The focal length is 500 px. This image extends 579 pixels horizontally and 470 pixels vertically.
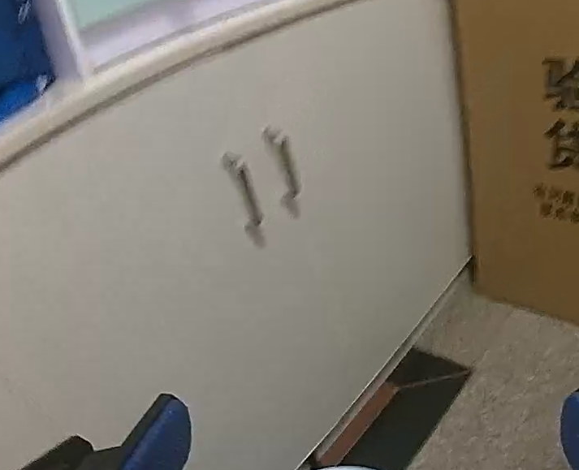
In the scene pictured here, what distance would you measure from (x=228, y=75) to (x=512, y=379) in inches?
31.59

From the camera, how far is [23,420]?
17.59 inches

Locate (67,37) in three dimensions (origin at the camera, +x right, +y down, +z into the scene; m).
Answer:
(-0.267, -0.229, 0.516)

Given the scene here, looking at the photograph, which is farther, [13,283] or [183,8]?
[183,8]

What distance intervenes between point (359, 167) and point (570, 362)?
0.622 metres

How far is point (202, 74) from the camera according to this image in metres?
0.529

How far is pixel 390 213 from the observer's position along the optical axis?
2.804 ft

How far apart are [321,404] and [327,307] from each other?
0.184 m

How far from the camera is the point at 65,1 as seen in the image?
1.610 ft

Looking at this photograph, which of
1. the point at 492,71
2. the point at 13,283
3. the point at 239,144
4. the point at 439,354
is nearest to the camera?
the point at 13,283

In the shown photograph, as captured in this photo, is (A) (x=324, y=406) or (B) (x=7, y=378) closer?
(B) (x=7, y=378)

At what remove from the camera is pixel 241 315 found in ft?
2.143

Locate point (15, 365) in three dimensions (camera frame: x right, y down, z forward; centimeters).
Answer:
(-27.9, 12.3, 43.5)

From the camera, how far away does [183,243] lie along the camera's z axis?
1.849 ft

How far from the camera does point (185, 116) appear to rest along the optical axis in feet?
1.727

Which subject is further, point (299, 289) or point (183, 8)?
point (299, 289)

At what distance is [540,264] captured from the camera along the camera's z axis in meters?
0.974

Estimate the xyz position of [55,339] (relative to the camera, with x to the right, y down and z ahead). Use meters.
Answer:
(-0.243, 0.101, 0.466)

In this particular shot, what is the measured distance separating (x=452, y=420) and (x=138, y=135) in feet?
2.532

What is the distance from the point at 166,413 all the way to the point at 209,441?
1.996 feet

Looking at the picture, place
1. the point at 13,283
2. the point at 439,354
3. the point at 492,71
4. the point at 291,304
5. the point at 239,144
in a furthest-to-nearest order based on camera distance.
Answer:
the point at 439,354 > the point at 492,71 > the point at 291,304 > the point at 239,144 > the point at 13,283

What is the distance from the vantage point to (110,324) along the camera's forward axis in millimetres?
512

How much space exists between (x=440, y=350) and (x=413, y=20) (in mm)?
691
